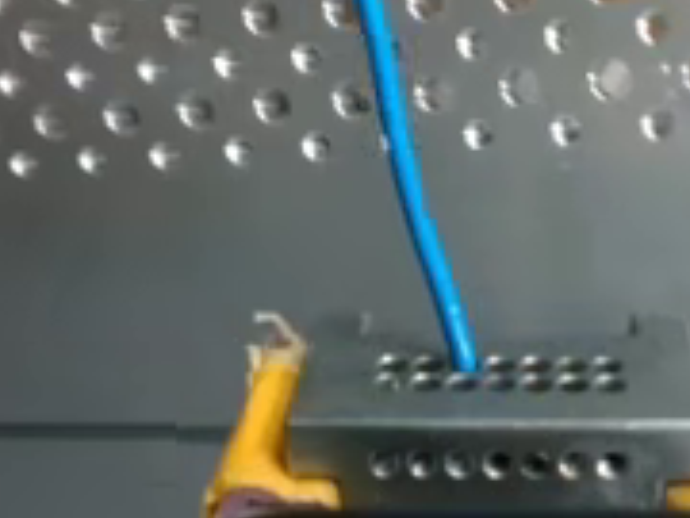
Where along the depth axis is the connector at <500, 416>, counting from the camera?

I'd say 0.111 m.

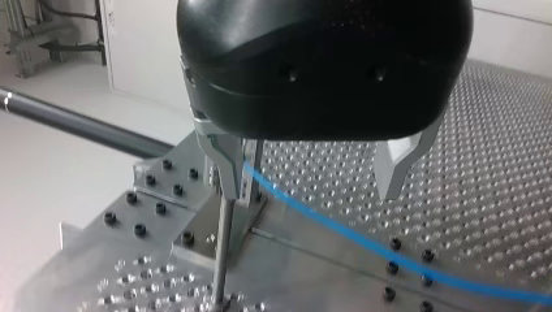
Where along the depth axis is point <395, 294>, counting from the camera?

I'd say 0.327 m.

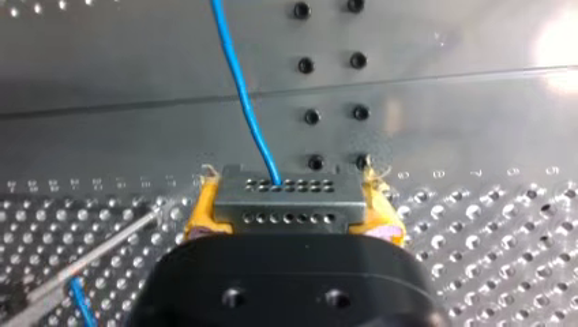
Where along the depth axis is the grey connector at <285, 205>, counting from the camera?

I'd say 0.113 m.

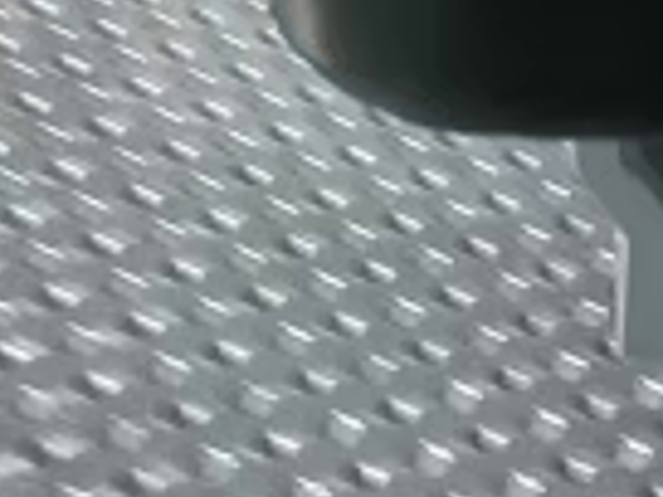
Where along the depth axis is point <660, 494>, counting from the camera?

I'd say 0.314 m.

